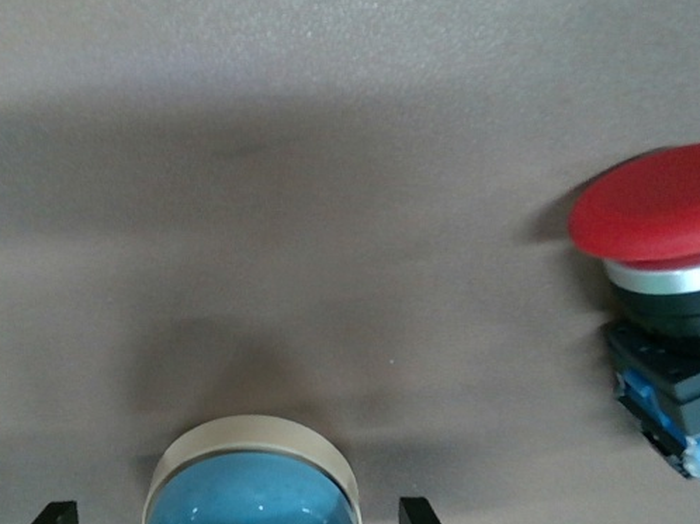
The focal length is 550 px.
Is 6.1 cm more than the distance from the fingertips to the red button at pixel (654, 210)? Write 1 for yes and 0 for no.
Answer:
0
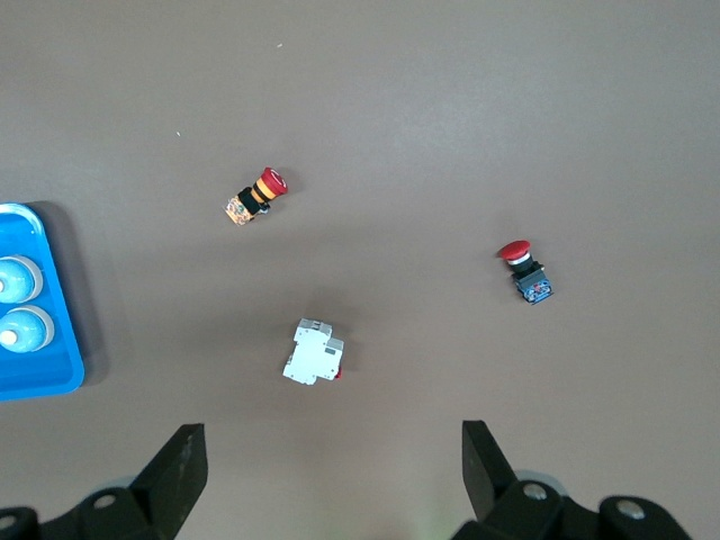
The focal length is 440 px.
Is 60 cm more than the distance from the fingertips to the red button at pixel (519, 248)? Write 1 for yes and 0 for no.
Answer:
1
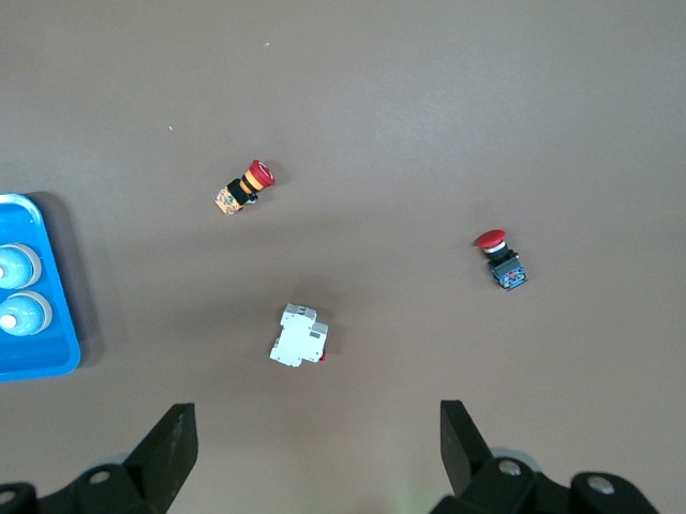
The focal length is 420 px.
Is 100 cm more than the distance from the fingertips to the red button at pixel (489, 240)? Write 1 for yes and 0 for no.
Answer:
1
